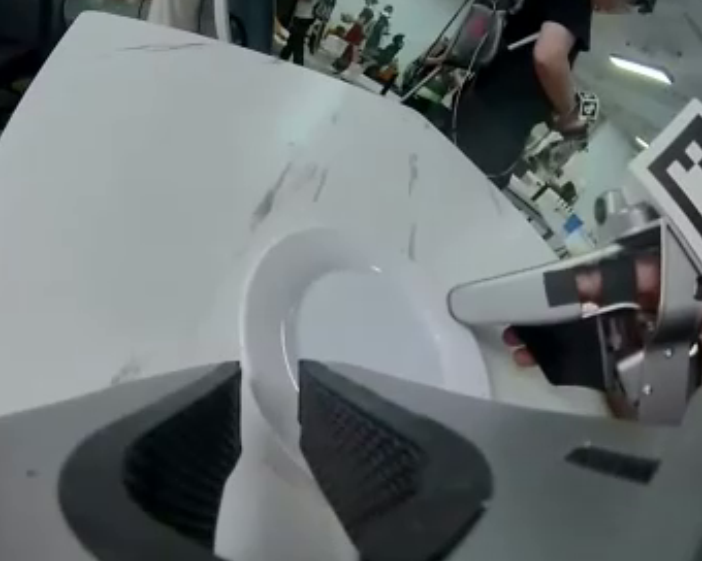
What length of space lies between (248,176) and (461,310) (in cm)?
16.3

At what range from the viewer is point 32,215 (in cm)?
9.4

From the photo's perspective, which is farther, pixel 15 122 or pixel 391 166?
pixel 391 166

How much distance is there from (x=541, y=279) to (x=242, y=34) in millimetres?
1201

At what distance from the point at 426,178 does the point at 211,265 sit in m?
0.333

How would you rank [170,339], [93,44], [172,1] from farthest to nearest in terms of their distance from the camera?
[172,1], [93,44], [170,339]

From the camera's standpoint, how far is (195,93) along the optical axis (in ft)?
0.746

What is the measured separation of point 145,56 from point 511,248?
0.504 metres

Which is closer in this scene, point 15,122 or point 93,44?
point 15,122

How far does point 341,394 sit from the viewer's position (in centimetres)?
8.9

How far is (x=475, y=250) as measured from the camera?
0.343 meters

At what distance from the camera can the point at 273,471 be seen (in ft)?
0.367

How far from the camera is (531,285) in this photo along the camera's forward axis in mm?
176

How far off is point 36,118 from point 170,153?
0.313 feet

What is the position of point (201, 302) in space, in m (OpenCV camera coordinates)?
(-0.066, 0.012, 0.130)

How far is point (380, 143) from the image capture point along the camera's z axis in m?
0.395

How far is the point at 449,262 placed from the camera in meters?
0.290

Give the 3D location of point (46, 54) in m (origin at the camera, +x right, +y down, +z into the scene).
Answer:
(-0.895, -0.654, 0.483)

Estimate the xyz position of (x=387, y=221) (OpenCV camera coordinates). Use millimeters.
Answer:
(32, -50, 269)

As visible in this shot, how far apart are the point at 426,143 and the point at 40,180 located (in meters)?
0.553

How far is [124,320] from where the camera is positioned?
0.343 feet

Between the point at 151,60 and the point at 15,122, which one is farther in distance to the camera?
the point at 151,60

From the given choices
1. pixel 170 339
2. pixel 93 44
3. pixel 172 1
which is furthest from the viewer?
pixel 172 1
